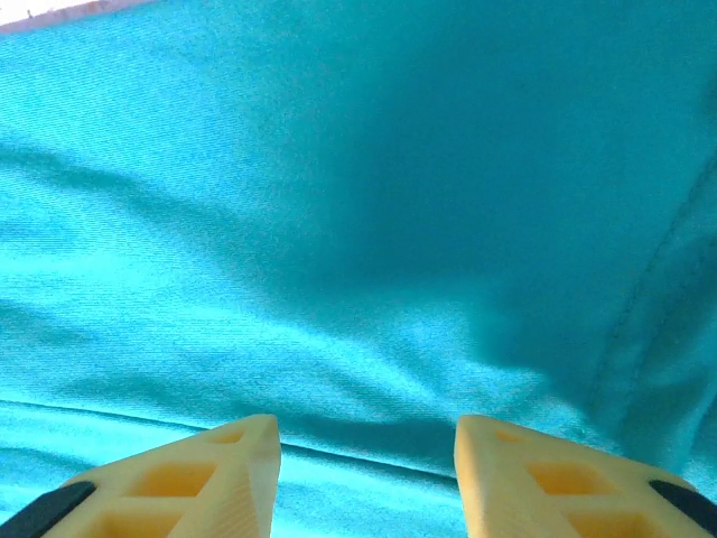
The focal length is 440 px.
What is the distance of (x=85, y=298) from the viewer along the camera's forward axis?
0.13 m

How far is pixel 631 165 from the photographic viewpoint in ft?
0.29

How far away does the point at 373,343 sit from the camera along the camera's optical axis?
0.383ft

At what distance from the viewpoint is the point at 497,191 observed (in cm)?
9.7

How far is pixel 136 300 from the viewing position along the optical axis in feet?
0.42

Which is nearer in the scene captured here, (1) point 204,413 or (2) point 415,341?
(2) point 415,341

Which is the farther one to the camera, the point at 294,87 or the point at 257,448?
the point at 294,87

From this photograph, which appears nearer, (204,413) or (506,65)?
(506,65)

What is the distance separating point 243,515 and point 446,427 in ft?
0.22

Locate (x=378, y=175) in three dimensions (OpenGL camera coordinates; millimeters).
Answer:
(4, 23, -101)

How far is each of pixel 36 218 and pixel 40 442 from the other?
3.57 inches

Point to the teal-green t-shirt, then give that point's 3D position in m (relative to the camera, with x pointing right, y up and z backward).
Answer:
(359, 224), at (0.000, 0.012, -0.106)

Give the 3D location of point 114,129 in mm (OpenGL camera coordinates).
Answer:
(-62, 36, -109)

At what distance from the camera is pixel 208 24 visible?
9.6 cm

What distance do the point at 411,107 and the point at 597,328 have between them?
0.07 meters

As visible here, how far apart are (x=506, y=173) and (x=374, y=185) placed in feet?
0.10

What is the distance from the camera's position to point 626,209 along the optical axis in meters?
0.09

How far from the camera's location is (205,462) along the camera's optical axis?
2.77 inches
